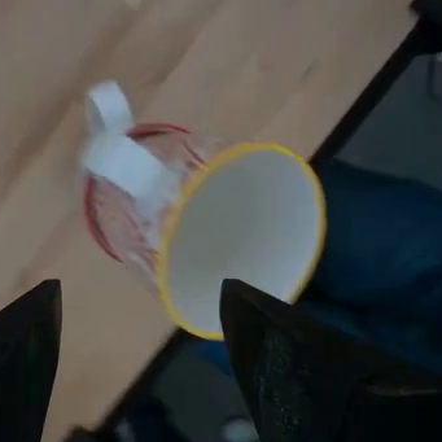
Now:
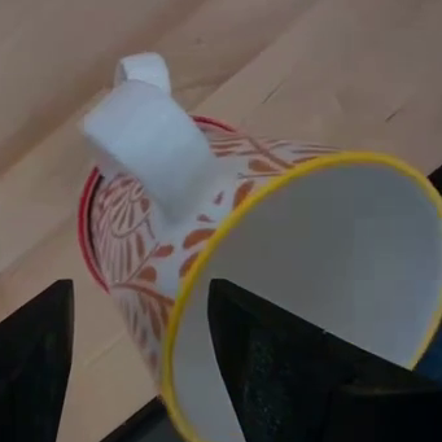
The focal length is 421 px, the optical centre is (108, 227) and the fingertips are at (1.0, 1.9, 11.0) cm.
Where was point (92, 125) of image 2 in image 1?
[91, 165]
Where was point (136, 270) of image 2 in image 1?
[133, 237]
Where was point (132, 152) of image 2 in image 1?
[116, 174]
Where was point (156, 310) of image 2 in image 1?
[153, 257]
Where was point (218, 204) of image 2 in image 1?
[173, 192]
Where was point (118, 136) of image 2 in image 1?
[109, 169]
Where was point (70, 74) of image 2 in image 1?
[51, 90]
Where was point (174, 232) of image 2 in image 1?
[149, 213]
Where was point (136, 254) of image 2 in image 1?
[130, 226]
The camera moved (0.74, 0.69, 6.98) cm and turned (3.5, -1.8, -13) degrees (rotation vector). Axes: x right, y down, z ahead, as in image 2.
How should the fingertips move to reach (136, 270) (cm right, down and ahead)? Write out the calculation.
In image 1: (133, 237)
Lens distortion: small
Without the rotation = (133, 237) rotated by (-3.5, 1.8, 13) degrees = (140, 270)
Shift in x = 140 - 136 = 4 px, too small to triangulate
Depth by eye ~ 11.5 cm
Right of the camera = (x - centre x) * depth / focal length = (136 - 108) * 11.5 / 421 = 0.8 cm
Down from the camera = (y - centre y) * depth / focal length = (270 - 227) * 11.5 / 421 = 1.2 cm
From the fingertips = (right, down, depth) - fingertips = (0.8, 1.2, 11.5) - (1.0, 1.9, 11.0) = (-0.2, -0.7, 0.5) cm
Would closing now pinch that exact spot? maybe
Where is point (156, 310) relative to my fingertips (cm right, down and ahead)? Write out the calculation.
In image 1: (153, 257)
Lens distortion: small
Without the rotation = (153, 257) rotated by (-3.5, 1.8, 13) degrees = (156, 294)
Shift in y = 294 - 310 = -16 px
Pixels from centre = 294 - 227 = 67 px
Depth = (focal length * move down - pixels from centre * move ahead) / shift = (421 * 0.69 - 67 * 6.98) / (-16) = (290.49 - 467.66) / (-16) = -177.17 / (-16) = 11.1 cm
Right of the camera = (x - centre x) * depth / focal length = (156 - 108) * 11.1 / 421 = 1.3 cm
Down from the camera = (y - centre y) * depth / focal length = (310 - 227) * 11.1 / 421 = 2.2 cm
From the fingertips = (right, down, depth) - fingertips = (1.3, 2.2, 11.1) - (1.0, 1.9, 11.0) = (0.3, 0.3, 0.1) cm
Would closing now pinch that exact spot? yes
